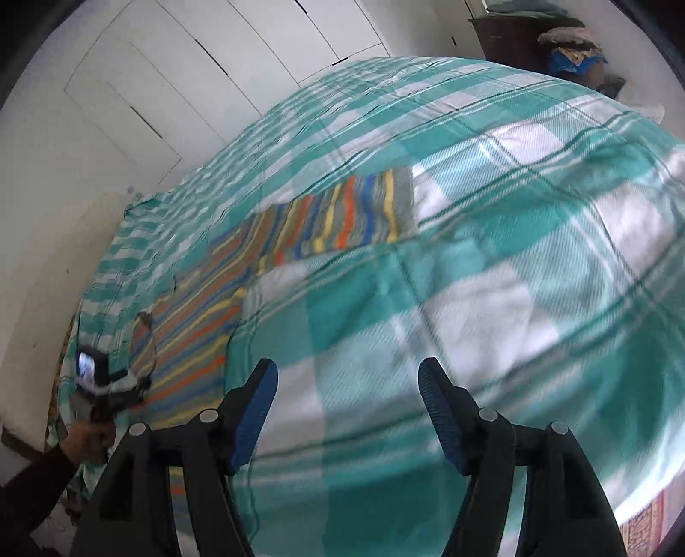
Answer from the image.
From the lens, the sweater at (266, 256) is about 35.2 cm away.
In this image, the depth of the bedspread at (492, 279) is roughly 17.4 cm.
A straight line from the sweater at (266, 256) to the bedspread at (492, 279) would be 28.5 cm long.
